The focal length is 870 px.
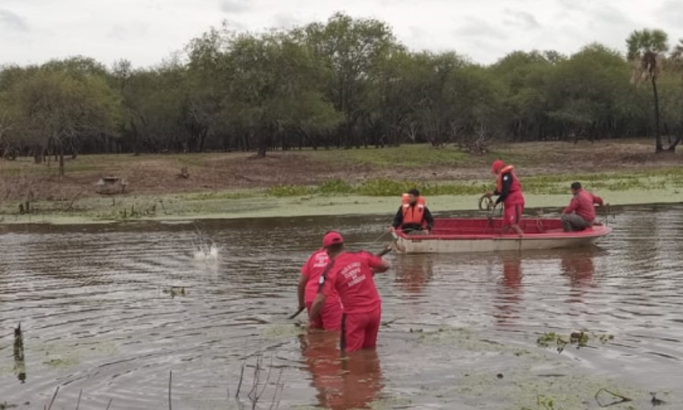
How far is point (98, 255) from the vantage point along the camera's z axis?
20750mm

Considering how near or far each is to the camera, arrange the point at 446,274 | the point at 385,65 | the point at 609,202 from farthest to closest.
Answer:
the point at 385,65 → the point at 609,202 → the point at 446,274

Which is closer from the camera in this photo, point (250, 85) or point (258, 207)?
point (258, 207)

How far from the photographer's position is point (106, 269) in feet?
60.0

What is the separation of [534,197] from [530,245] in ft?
49.4

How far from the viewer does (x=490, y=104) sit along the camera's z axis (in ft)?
251

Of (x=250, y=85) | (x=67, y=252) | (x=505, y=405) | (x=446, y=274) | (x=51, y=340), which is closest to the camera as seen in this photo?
(x=505, y=405)

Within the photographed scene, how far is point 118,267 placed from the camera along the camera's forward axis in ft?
61.0

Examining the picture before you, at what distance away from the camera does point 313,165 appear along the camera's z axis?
52.5 meters

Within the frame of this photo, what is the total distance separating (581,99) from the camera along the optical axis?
77.8 meters

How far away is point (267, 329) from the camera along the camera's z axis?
11977 mm

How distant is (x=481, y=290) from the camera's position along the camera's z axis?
47.3 ft

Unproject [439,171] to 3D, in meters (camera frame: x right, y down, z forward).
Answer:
(5.79, -1.96, 51.56)

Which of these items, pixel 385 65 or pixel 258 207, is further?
pixel 385 65

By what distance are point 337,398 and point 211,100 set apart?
59.6 metres

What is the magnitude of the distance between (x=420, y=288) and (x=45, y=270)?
8465 mm

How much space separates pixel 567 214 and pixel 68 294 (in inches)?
436

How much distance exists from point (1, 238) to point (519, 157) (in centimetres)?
4058

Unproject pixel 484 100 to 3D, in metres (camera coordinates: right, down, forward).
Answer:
(12.39, -9.03, 75.19)

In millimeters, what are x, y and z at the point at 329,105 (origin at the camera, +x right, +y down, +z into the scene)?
(-902, -7649, 66562)

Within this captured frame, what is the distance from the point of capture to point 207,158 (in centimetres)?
5534

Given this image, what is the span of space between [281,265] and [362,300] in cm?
864
